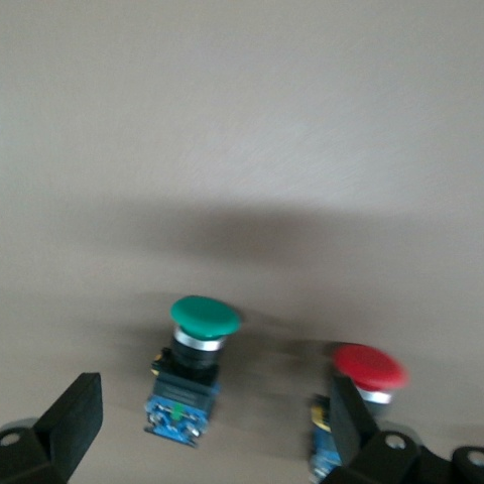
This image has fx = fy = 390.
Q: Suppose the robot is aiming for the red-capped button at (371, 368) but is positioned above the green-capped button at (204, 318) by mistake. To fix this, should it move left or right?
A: Right
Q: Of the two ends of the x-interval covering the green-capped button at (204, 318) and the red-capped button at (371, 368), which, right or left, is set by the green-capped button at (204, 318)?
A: Left
